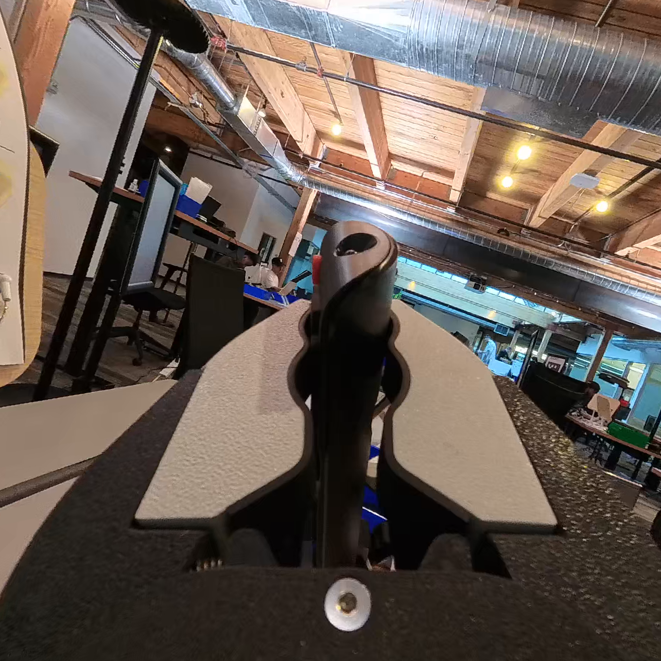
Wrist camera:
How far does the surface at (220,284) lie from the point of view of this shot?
1603 mm
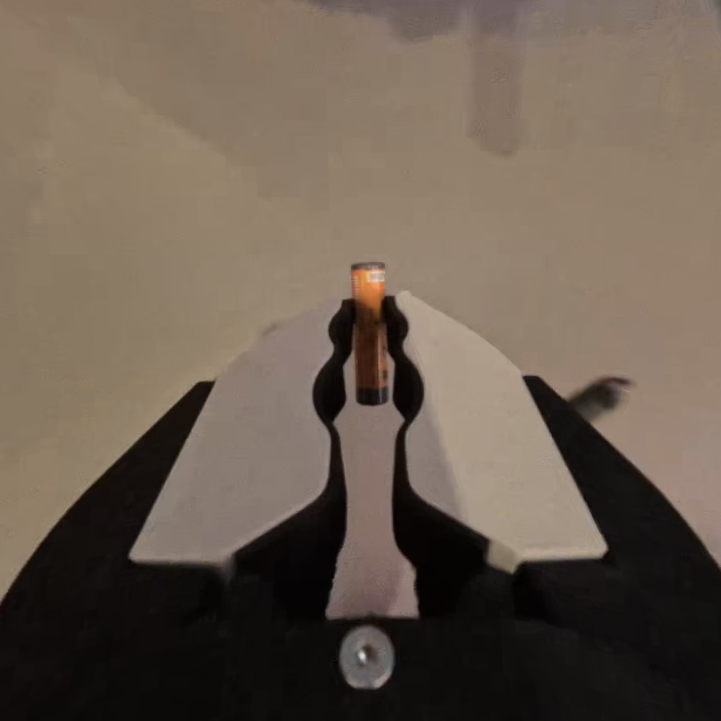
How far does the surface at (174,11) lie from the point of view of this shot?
273 mm
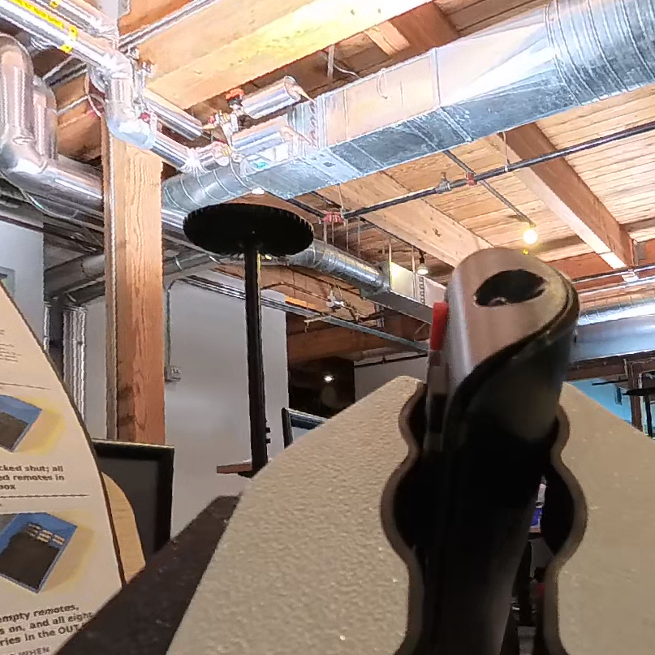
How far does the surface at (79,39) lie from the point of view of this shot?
3115 mm
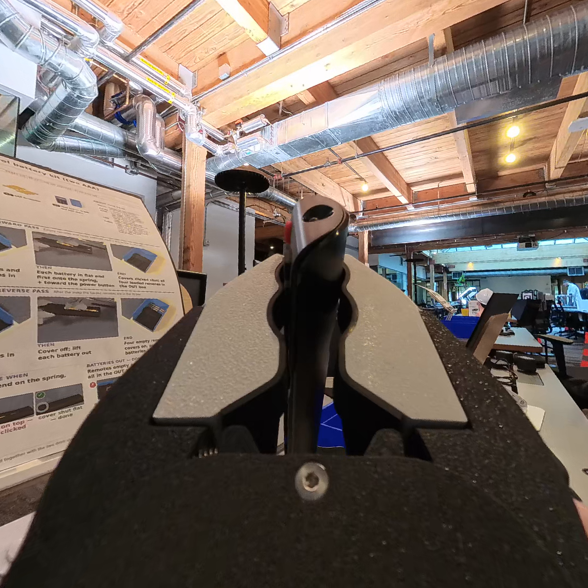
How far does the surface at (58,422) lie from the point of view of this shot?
343 mm
